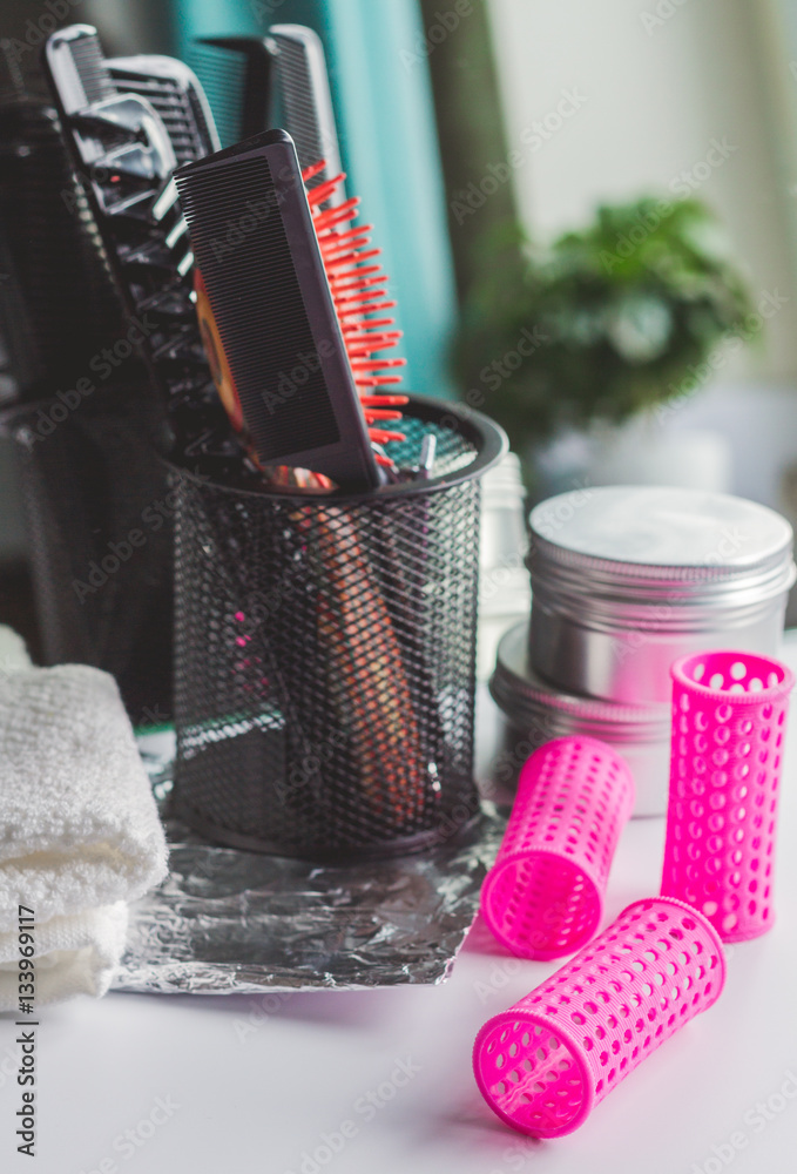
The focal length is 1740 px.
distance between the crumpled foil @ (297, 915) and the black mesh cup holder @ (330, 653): 7 cm.
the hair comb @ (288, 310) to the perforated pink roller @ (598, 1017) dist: 17 cm.
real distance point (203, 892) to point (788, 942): 14 cm.
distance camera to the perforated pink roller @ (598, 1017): 36 cm.
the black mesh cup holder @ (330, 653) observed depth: 44 cm.
